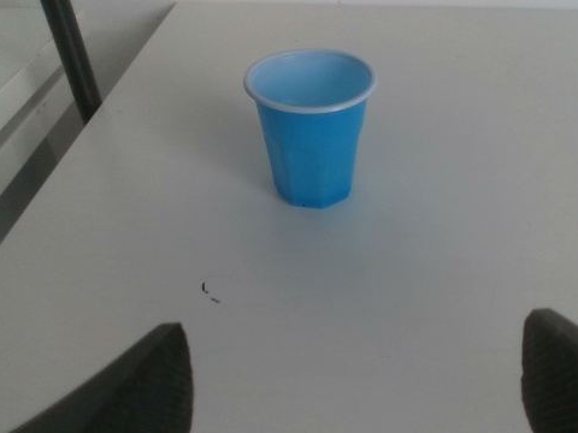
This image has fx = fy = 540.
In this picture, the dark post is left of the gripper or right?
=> Confirmed: left.
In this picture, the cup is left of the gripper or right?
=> Confirmed: left.
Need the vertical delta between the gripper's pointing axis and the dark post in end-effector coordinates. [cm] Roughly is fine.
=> Just 4 cm up.
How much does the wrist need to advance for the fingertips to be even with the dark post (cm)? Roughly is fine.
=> Roughly 32 cm ahead of the tips.
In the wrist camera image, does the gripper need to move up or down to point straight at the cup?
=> Move the hand up.
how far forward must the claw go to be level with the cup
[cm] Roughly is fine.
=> 19 cm more.
